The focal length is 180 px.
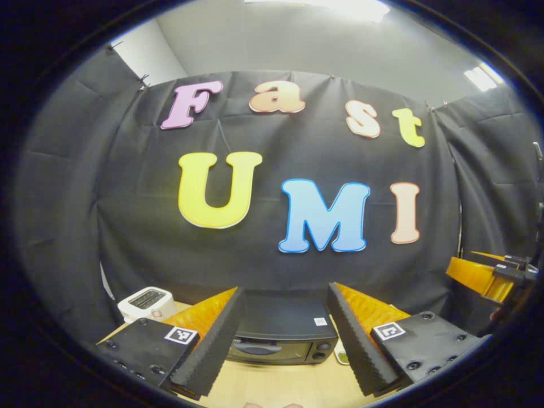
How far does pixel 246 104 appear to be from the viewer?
68.7 cm

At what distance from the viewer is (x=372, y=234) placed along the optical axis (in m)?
0.648

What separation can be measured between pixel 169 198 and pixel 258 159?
398 mm

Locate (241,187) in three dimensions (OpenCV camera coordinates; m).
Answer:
(-0.112, -0.069, 0.649)

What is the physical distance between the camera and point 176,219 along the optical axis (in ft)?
2.117

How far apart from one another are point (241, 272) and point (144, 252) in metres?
0.453

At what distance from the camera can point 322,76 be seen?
0.655 m

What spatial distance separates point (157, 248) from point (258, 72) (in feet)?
3.430

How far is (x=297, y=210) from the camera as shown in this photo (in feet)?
2.133

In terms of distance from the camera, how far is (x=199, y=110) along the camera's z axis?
680mm

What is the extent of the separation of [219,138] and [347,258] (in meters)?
0.751

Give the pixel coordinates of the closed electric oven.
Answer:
(280, 331)

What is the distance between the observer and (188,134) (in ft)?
2.205

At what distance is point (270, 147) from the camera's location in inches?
26.30

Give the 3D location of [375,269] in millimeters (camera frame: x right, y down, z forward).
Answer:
(447, 321, 643)

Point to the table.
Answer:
(280, 385)
